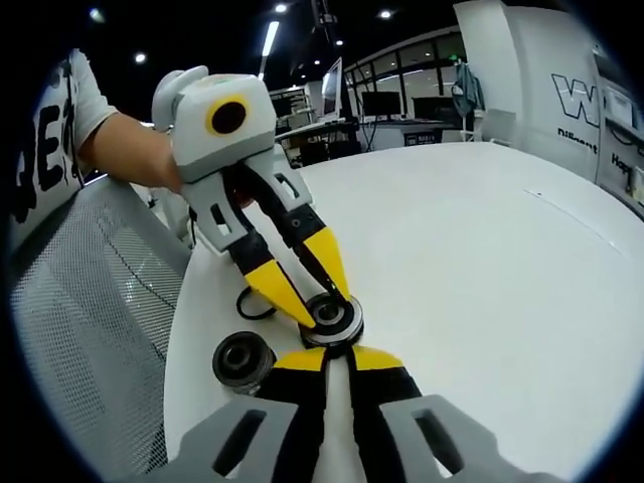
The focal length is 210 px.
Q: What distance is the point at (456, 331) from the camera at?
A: Roughly 115 mm from the viewpoint.
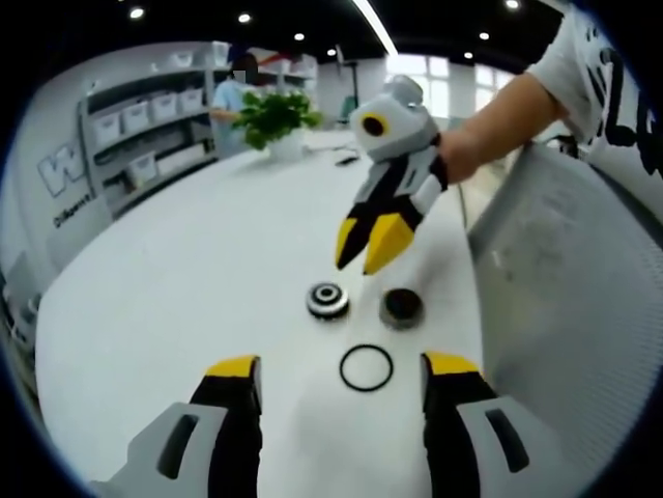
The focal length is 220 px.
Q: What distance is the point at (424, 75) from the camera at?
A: Roughly 3184 mm from the viewpoint.
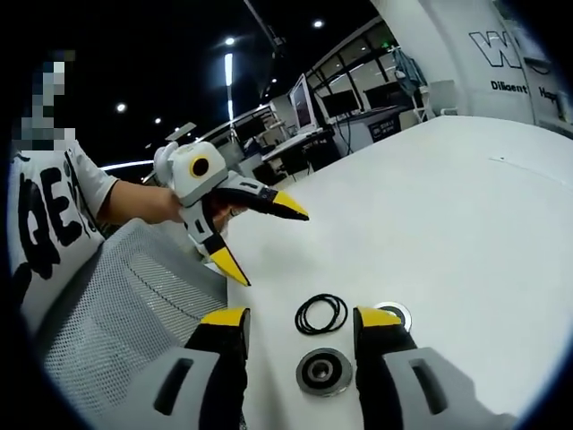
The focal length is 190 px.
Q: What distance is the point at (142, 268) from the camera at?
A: Roughly 183 mm from the viewpoint.
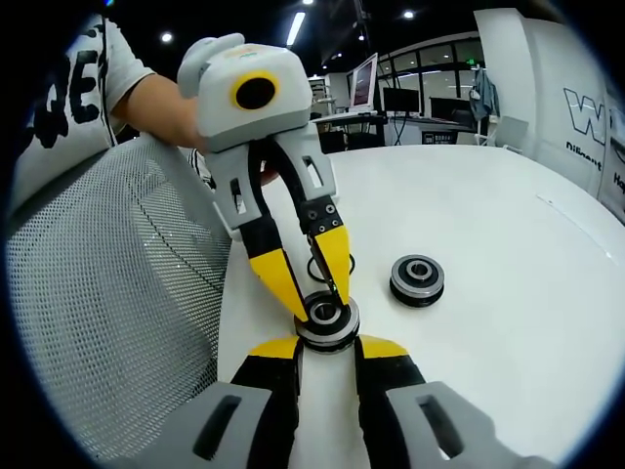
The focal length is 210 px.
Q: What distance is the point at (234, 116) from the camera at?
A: Roughly 85 mm from the viewpoint.
